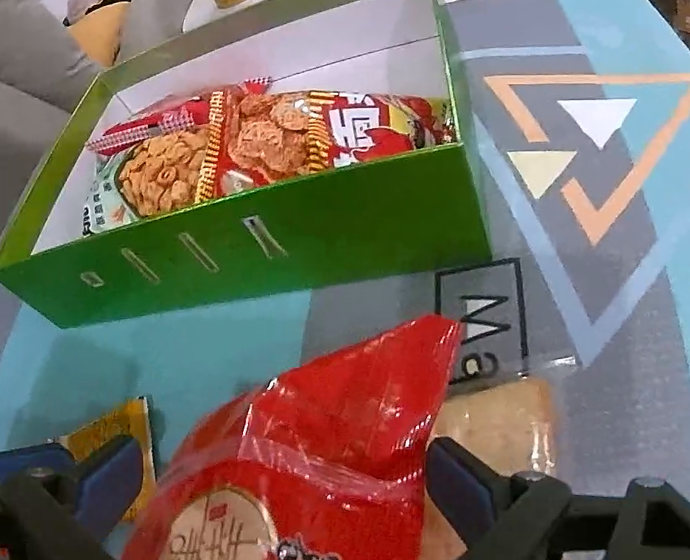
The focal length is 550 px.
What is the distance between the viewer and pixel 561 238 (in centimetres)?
23.4

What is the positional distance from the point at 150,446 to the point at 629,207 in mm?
254

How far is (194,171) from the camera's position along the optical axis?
28.6cm

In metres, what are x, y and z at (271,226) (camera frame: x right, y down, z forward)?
(-0.031, -0.023, 0.233)

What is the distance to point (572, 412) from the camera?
0.189 meters

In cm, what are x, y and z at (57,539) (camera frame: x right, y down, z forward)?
(-4.0, 3.6, 6.2)

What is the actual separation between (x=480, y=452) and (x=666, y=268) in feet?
0.396

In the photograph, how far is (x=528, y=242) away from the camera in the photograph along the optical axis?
239 millimetres

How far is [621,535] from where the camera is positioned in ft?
0.223

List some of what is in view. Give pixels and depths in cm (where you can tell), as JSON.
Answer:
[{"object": "open green box", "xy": [277, 252], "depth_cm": 24.7}, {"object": "tan packet", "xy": [498, 422], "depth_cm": 16.5}, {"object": "red snack bag", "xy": [351, 436], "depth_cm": 13.6}, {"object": "yellow packet", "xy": [112, 428]}]

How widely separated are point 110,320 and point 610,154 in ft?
0.979

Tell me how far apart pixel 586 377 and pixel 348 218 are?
11.5 centimetres

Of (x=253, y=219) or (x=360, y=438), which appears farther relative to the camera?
(x=253, y=219)

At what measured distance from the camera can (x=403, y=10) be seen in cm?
34.6

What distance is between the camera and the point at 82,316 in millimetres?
312

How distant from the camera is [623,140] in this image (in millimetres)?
251

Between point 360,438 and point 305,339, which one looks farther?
point 305,339

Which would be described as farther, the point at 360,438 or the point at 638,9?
the point at 638,9
